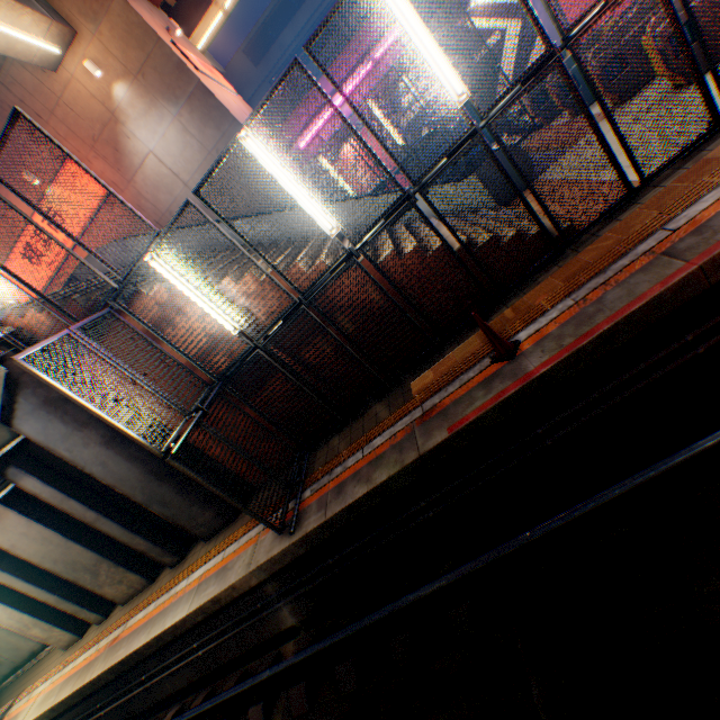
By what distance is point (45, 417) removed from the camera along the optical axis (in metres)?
7.32

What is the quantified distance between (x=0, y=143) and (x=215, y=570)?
27.3 ft

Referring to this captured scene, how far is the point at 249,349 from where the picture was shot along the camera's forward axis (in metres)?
6.94

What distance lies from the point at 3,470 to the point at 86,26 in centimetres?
1351

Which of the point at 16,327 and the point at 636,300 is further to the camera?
the point at 16,327

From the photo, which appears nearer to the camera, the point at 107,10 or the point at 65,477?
the point at 65,477

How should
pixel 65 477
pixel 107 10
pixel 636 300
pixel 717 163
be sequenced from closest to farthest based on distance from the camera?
pixel 636 300 → pixel 717 163 → pixel 65 477 → pixel 107 10

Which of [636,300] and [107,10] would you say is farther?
[107,10]

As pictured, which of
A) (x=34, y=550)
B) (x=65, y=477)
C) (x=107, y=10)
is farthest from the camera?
(x=107, y=10)

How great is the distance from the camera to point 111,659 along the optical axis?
8336 mm

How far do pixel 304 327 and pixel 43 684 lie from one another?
13.8m

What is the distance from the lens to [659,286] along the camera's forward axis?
13.8 feet

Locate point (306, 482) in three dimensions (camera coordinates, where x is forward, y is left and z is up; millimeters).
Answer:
(7277, 1080, -2467)

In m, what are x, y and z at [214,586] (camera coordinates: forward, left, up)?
(7.14, 2.89, -4.50)

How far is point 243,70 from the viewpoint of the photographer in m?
31.8

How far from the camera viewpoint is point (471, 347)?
6.23 metres

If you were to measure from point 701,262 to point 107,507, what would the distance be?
1194 cm

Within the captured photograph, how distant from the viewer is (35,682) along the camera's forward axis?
449 inches

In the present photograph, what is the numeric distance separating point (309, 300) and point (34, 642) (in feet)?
54.7

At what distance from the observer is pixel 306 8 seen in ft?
98.1

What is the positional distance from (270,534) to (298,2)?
4128cm

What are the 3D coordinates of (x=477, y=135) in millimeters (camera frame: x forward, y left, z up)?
(5281, -1725, 3293)

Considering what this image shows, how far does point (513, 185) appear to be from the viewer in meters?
5.61
